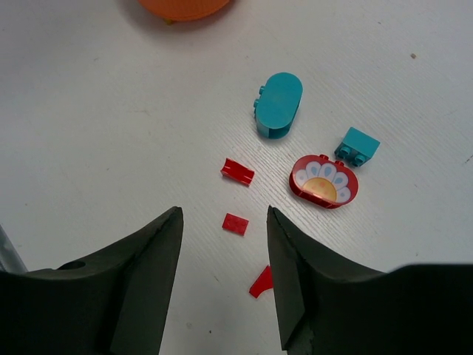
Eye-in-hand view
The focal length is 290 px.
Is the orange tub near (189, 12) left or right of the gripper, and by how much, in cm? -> 4.9 cm left
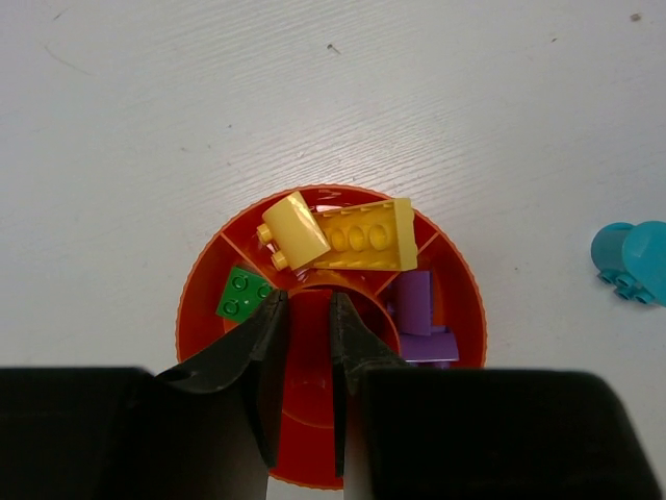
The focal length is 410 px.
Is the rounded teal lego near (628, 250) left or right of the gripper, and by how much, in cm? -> 19.2 cm right
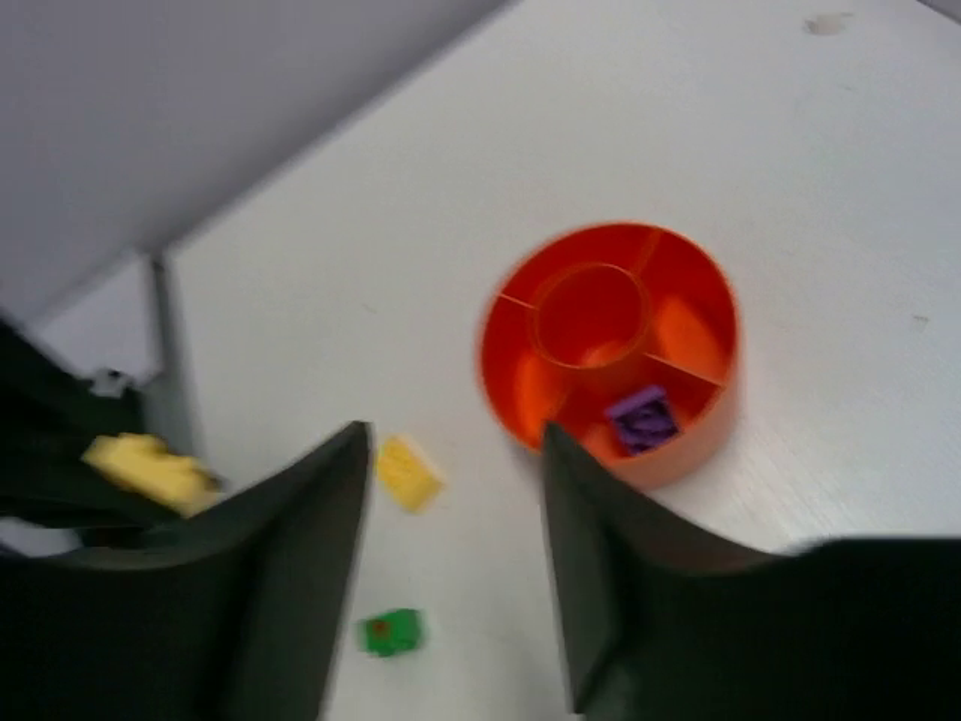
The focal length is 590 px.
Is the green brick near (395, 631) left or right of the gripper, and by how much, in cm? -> 4.9 cm left
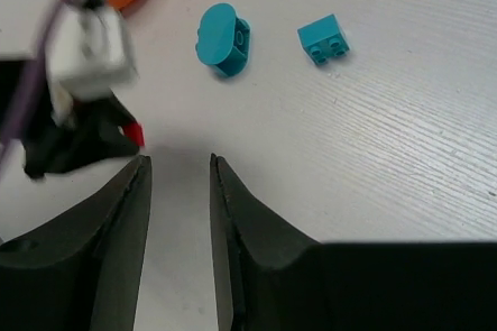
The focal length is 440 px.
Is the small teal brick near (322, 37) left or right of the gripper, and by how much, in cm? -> 10.4 cm right
